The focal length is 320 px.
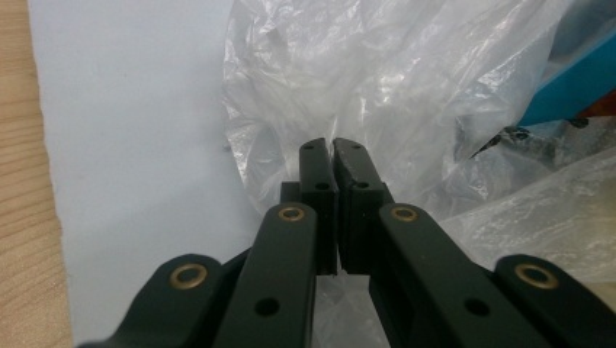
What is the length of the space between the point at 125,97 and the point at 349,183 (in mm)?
95

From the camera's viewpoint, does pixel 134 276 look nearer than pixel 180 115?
Yes

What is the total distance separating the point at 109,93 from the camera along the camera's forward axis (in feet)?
0.40

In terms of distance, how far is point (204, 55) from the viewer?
13.3 cm

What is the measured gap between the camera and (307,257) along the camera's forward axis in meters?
0.06

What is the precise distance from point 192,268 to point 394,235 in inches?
1.68

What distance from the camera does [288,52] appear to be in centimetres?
13.3

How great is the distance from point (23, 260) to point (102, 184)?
0.03 m

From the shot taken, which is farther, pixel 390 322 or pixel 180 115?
pixel 180 115

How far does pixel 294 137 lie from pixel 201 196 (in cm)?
4.1

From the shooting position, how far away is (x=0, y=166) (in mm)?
113

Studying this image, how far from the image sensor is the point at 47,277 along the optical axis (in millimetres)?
101

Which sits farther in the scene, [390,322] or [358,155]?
[358,155]

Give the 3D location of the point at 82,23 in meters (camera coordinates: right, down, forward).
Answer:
(-0.093, -0.062, 0.129)

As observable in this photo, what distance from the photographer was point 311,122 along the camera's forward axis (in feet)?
0.41

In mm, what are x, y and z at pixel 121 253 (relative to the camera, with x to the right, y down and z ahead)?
(-60, 25, 101)

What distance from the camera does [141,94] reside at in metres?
0.12

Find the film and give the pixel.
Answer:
(331, 145)
